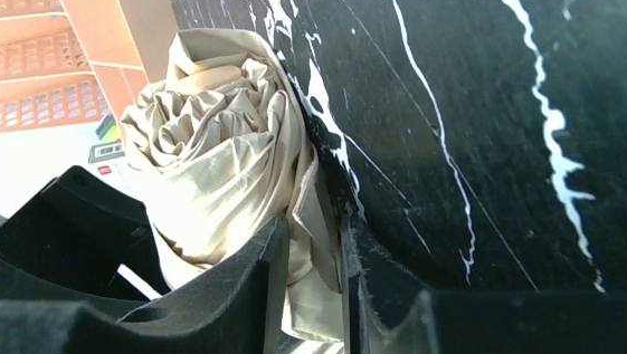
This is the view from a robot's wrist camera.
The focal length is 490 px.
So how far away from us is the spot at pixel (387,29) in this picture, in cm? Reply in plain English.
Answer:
From the lens, the spot at pixel (387,29) is about 8.9 centimetres away.
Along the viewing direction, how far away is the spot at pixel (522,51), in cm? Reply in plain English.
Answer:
Measured from the camera, the spot at pixel (522,51) is 5.9 centimetres away.
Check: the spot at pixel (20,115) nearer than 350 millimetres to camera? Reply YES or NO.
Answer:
NO
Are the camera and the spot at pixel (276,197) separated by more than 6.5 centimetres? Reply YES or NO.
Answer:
YES
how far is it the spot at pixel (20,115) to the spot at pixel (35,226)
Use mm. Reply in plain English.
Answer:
The distance separating the spot at pixel (20,115) and the spot at pixel (35,226) is roughly 609 millimetres.
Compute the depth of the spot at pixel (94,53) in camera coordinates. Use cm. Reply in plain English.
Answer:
From the lens, the spot at pixel (94,53) is about 48.7 centimetres away.
